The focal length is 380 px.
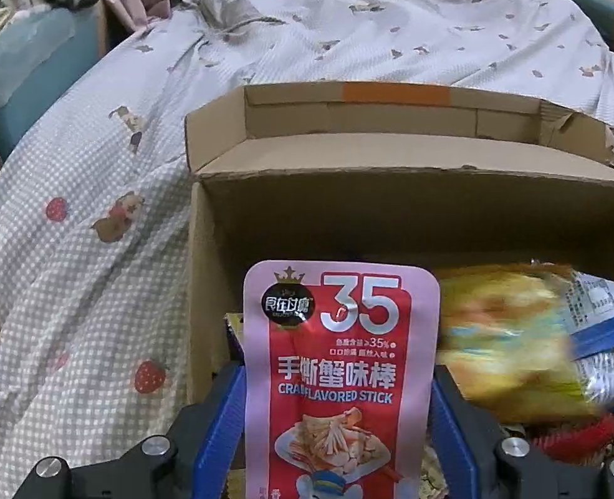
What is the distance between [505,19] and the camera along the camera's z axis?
2.594 feet

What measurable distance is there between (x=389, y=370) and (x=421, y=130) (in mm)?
274

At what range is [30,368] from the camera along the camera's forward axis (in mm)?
235

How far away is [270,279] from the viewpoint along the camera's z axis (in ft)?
0.39

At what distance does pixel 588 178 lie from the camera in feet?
0.54

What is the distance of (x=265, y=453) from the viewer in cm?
10.7

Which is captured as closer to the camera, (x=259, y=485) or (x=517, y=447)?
(x=517, y=447)

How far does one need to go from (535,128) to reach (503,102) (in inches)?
1.68

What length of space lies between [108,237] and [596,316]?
0.35m

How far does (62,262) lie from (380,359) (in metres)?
0.28

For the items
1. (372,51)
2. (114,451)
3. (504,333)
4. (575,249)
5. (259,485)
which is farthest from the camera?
(372,51)

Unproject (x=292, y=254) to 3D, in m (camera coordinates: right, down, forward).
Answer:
(-0.009, 0.003, 0.240)

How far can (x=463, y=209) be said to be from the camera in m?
0.20

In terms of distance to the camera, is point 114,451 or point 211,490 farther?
point 114,451

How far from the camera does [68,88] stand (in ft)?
1.43

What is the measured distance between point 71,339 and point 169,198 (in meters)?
0.15

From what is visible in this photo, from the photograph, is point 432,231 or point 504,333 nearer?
point 504,333

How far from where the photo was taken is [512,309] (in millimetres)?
156

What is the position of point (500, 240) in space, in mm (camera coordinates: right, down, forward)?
(130, -8, 237)

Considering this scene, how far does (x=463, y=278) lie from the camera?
0.18 metres

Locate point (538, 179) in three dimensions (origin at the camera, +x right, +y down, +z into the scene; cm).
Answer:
(11.5, -3.7, 16.5)

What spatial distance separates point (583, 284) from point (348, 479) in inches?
6.73

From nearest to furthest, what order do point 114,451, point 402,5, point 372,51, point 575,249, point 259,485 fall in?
point 259,485
point 114,451
point 575,249
point 372,51
point 402,5
